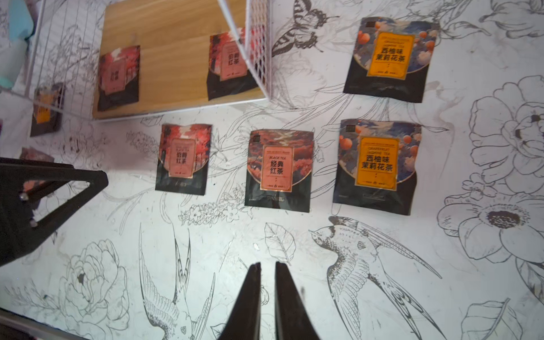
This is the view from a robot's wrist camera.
Say how much deeper the spot at (x=153, y=203) sits than the spot at (x=446, y=154). (Unit: m) Number only.
Answer: 0.073
Let me know how far beyond the spot at (x=392, y=172) the spot at (x=107, y=278) sits along the viewing direction. (Unit: m) Number only.
Answer: 0.074
Estimate the camera's range to the spot at (x=166, y=84). (Unit: m) Number only.
Answer: 0.267
Which sits in front relative to the camera, the spot at (x=212, y=66) or the spot at (x=457, y=142)?
Answer: spot at (x=457, y=142)
Based on this photo, what's the distance between the spot at (x=107, y=278) and the spot at (x=392, y=172)? (Unit: m) Number only.
Answer: 0.395
How far off is the spot at (x=446, y=154) from the spot at (x=457, y=142)? (Unit: m) Number only.
Answer: 0.015
